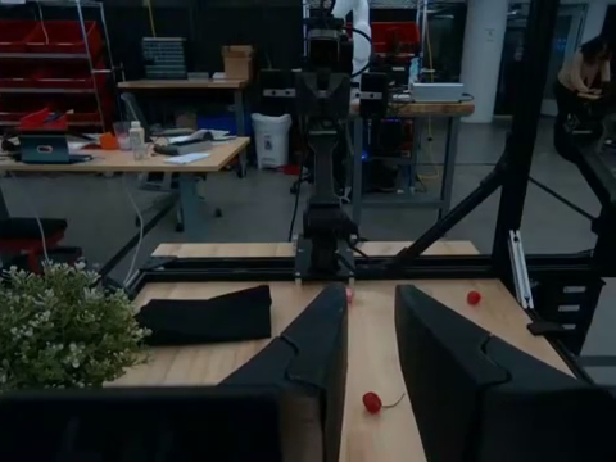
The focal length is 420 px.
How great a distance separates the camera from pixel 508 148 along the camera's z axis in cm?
73.0

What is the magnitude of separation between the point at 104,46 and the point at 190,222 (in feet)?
7.774

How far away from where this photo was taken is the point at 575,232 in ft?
9.949

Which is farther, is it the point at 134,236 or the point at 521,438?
the point at 134,236

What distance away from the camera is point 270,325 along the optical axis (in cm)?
69.1

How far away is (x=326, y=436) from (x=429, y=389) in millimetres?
25

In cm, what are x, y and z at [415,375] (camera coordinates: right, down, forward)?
(2.3, 3.1, 8.8)

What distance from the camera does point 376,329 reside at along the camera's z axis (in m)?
0.692

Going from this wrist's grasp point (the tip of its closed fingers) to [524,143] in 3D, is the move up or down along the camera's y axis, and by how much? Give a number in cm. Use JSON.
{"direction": "up", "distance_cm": 17.6}

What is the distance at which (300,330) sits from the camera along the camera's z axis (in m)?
0.078

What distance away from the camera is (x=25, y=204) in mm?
3496

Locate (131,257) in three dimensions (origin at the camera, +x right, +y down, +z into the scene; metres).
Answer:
(-1.172, 0.176, 2.840)

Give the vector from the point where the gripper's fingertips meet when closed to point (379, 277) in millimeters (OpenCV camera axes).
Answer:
(130, 76, 738)

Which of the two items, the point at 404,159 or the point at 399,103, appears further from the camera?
the point at 404,159

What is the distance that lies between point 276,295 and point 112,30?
462.7 centimetres

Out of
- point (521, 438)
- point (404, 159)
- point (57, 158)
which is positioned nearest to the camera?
point (521, 438)

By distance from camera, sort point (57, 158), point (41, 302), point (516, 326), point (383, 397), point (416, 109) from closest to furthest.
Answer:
point (41, 302) → point (383, 397) → point (516, 326) → point (57, 158) → point (416, 109)

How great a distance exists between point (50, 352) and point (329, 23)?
1.798 feet

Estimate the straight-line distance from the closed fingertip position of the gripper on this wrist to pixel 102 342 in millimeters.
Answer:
414

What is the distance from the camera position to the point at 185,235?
3.175m

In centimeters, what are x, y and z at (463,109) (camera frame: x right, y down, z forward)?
(92.7, -72.0, 241.3)

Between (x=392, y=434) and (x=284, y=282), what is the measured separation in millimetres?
403

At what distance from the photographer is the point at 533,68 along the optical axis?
2.192ft

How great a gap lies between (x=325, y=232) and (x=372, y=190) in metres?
2.782

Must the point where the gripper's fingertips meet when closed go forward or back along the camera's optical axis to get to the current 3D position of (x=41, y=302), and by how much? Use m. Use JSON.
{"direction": "forward", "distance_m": 0.300}

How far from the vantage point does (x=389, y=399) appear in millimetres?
545

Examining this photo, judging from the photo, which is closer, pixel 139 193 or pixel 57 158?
pixel 57 158
